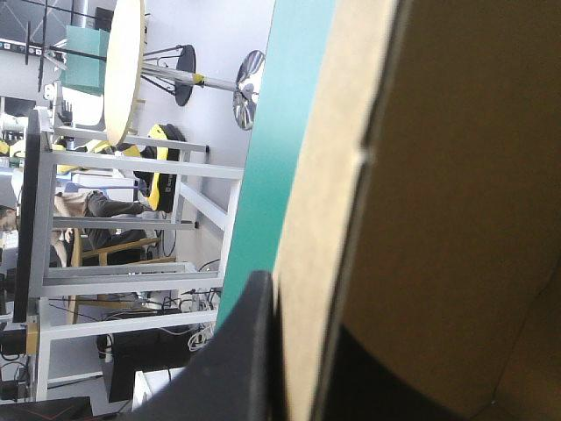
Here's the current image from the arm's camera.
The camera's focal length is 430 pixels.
### What is the distance between the camera and the spot at pixel (x=52, y=276) (centimeters)?
202 centimetres

### Tell me: the spot at pixel (x=232, y=189) or the spot at pixel (x=234, y=95), which is nearer the camera?
the spot at pixel (x=232, y=189)

### At what distance from the camera does the spot at pixel (x=114, y=360) appear (centimeters)?
199 centimetres

### What's the distance from my viewpoint to the spot at pixel (x=125, y=306) (centimeters)?
277 centimetres

### What's the depth of the spot at pixel (x=243, y=62) in this frame (centimeters)?
236 centimetres

### Guess how far the spot at pixel (x=289, y=57) is from the lens. I need it in centimeters.
53 centimetres

